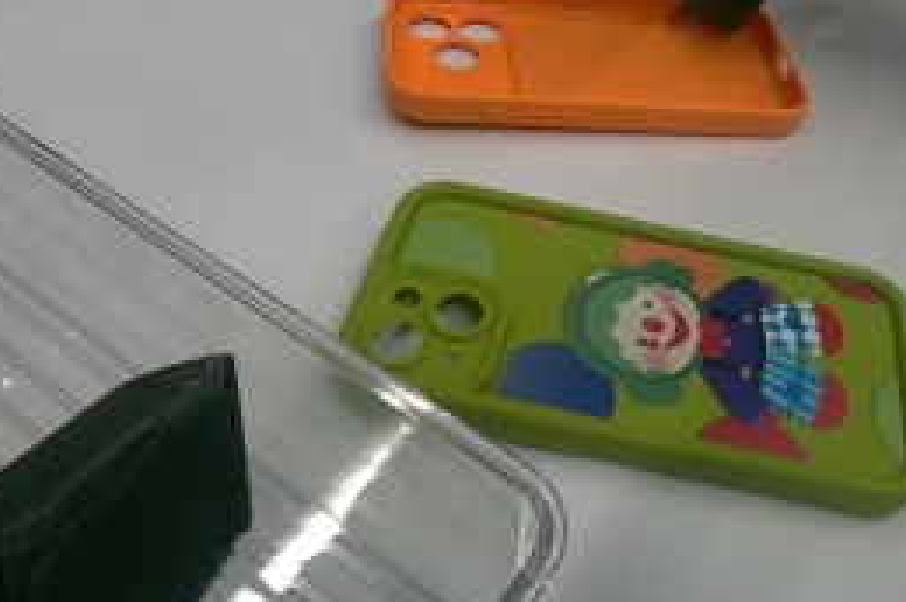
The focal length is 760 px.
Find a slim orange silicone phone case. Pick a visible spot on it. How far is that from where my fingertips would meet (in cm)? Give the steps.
Where the fingertips would meet: at (618, 376), depth ~ 11.2 cm
Slim orange silicone phone case: at (508, 54), depth ~ 28.7 cm
Forward = object depth - fingertip depth = 28.7 - 11.2 = 17.5 cm
Right of the fingertips ~ -2.5 cm
Down from the fingertips ~ -11.2 cm
Distance = sqrt(forward**2 + right**2 + down**2) = sqrt(17.5**2 + (-2.5)**2 + (-11.2)**2) = 20.9 cm
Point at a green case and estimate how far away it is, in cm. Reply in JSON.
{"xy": [659, 348], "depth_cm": 19.9}
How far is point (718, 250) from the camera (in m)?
0.223
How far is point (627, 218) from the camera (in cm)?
22.6
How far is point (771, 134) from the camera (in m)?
0.277
